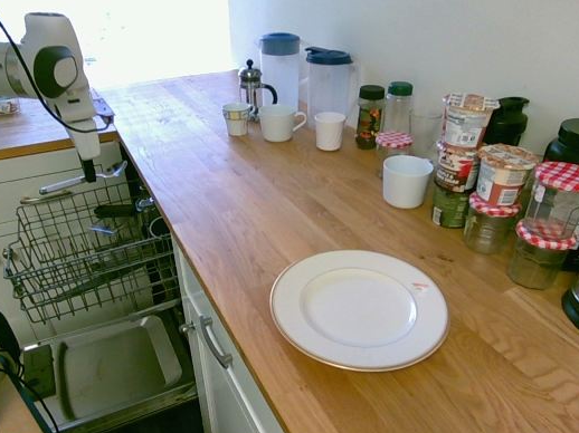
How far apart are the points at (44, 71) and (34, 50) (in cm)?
3.7
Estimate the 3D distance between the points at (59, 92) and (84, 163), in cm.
21.4
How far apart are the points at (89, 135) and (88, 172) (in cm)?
14.8
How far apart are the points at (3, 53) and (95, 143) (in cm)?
20.7
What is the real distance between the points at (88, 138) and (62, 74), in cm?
13.1
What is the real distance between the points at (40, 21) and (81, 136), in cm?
20.4
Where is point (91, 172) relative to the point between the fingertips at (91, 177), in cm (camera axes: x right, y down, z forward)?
0.9, -1.0, -2.0
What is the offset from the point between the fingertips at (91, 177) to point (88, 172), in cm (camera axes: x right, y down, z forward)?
0.6, -1.0, -2.3
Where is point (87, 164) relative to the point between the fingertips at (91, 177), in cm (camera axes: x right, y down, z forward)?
1.0, -2.5, -3.8
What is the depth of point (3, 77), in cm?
72.6
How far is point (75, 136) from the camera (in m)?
0.837
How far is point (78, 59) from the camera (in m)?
0.827
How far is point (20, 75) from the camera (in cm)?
72.1
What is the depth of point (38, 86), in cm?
73.3
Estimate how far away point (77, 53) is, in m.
0.822
